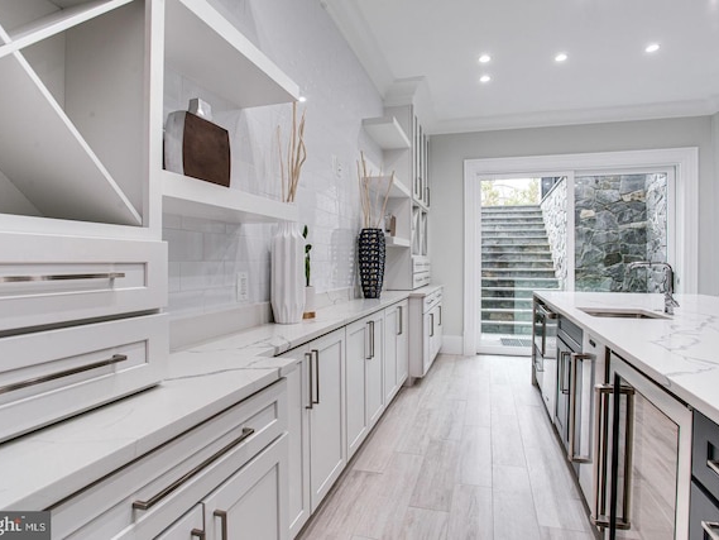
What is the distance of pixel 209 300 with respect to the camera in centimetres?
160

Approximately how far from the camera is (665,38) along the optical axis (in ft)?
10.6

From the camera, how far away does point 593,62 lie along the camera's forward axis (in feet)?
11.9

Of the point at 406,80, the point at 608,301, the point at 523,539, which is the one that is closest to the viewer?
the point at 523,539

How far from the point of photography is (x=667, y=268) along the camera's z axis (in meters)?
2.28

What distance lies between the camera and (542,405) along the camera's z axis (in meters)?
3.22

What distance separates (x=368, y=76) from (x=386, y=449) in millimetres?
3013

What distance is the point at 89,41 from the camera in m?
1.00

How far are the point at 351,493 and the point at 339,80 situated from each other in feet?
8.47

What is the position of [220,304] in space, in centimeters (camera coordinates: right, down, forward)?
(-55, 13, 167)

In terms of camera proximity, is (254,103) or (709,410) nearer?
(709,410)

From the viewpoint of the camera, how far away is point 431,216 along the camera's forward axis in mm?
5268

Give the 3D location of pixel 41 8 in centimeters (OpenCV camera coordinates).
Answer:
(-72, -60, 97)

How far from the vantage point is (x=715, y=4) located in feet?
9.12

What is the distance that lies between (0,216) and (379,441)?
2.33 m

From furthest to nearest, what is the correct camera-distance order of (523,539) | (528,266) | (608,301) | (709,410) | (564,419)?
(528,266)
(608,301)
(564,419)
(523,539)
(709,410)

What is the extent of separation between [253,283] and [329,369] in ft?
1.66

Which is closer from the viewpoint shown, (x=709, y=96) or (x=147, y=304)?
(x=147, y=304)

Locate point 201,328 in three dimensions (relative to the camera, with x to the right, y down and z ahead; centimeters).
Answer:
(-56, 21, 151)

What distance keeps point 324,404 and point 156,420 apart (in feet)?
3.60

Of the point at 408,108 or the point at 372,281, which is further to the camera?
the point at 408,108

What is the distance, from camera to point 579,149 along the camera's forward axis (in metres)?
4.80

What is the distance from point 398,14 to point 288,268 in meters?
2.16
